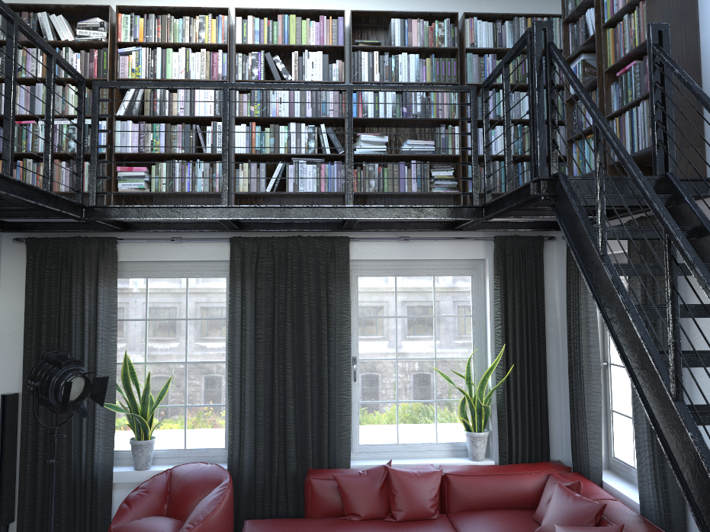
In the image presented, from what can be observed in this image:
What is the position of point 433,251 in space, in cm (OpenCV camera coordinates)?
(64, -12, 547)

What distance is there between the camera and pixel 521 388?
17.7 ft

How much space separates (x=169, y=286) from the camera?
5.47 metres

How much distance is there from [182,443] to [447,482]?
2085mm

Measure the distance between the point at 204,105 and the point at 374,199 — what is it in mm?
1509

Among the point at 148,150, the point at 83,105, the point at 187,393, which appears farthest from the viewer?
the point at 187,393

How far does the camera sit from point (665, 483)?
3.86 m

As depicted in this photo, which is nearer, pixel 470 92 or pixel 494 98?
pixel 470 92

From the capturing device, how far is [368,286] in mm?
5566

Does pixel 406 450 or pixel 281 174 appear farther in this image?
pixel 406 450

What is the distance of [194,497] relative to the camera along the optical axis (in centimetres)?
475

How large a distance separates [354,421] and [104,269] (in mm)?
2286

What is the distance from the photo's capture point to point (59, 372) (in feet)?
14.6

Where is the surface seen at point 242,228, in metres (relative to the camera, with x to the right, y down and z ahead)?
(-0.88, -0.30, 5.32)

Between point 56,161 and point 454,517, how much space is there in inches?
154

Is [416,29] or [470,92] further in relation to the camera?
[416,29]

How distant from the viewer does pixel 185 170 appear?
5.10 metres

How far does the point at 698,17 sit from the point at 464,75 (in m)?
1.98

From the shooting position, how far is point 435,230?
539cm

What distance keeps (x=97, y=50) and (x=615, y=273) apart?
4.17 m

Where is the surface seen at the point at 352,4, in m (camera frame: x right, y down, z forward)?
(-0.02, -2.16, 5.50)

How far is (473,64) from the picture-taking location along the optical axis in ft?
17.3

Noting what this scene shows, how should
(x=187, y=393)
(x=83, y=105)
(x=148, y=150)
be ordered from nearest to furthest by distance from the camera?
(x=83, y=105) → (x=148, y=150) → (x=187, y=393)
